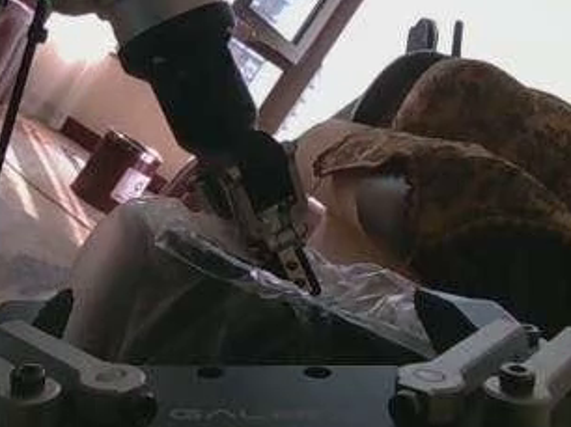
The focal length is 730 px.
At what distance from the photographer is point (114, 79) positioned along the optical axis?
328.8 centimetres

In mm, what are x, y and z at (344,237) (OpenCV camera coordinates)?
(107, 43, 1416)

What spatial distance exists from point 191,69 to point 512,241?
0.667 metres

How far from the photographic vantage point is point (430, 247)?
1001mm

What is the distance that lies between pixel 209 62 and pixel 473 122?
1.233m

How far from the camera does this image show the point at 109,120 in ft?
10.860

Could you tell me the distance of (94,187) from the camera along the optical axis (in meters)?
2.388

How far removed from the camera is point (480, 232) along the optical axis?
0.986m

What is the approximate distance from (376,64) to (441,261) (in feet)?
8.693

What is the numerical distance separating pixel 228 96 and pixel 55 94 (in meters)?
2.944

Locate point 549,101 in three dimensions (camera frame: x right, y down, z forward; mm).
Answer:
(582, -252, 1666)

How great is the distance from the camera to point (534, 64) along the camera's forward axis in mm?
3486

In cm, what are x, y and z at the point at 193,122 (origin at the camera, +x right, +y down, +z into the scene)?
(-5.7, -5.6, 44.0)

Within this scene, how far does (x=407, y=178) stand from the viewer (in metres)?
1.024

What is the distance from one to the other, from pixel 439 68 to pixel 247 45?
2.006 m

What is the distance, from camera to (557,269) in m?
1.017

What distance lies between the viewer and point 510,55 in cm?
347.3
